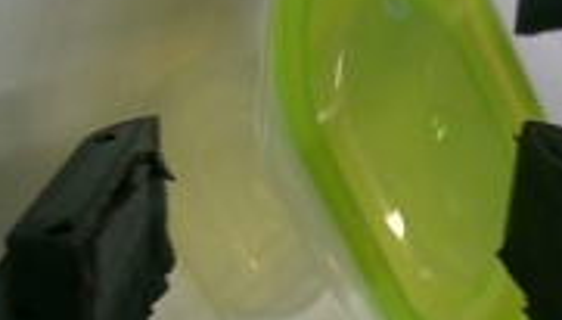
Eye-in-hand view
**What's the depth of pixel (141,163) in this frame? No need to be exact. Write numbers in words.**
nine centimetres

**depth of pixel (144,184)
No need to be exact. Write numbers in words.**
nine centimetres

**Pixel (284,302) and pixel (560,287): which of them is farther from the lens?**
pixel (284,302)

**What is the distance between pixel (144,184) and pixel (560,287), measured point to point? No need to be exact. Write numbers in words.**
six centimetres

**Which is the far one, pixel (60,256) or pixel (135,256)?**
pixel (135,256)

**So how far away from us is pixel (51,284) in this picture? No need to be exact. Write numbers in words.**
seven centimetres

**I'm wondering how far pixel (284,302) is from pixel (135,256). No need to be exact. Write numbers in words.**
ten centimetres

**Straight-line distance, pixel (141,163) to pixel (51,284)? No need to be exact. Write numbers in words.**
three centimetres

